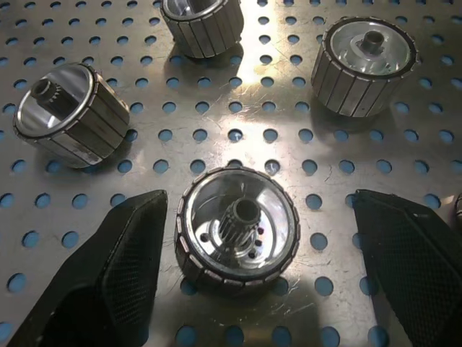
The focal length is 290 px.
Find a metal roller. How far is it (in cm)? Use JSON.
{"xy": [366, 56], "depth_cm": 10.8}
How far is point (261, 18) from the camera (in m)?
0.156
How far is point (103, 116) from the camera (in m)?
0.107
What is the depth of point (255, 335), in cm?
9.1
